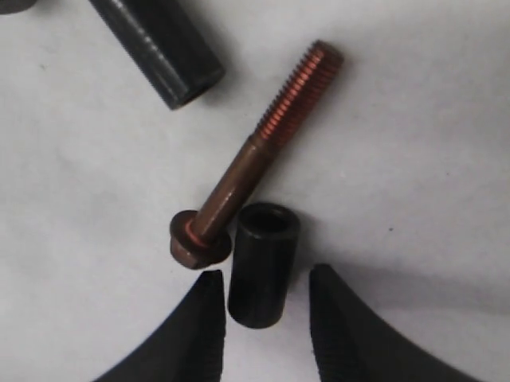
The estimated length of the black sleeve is four centimetres.
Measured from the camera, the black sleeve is ten centimetres away.
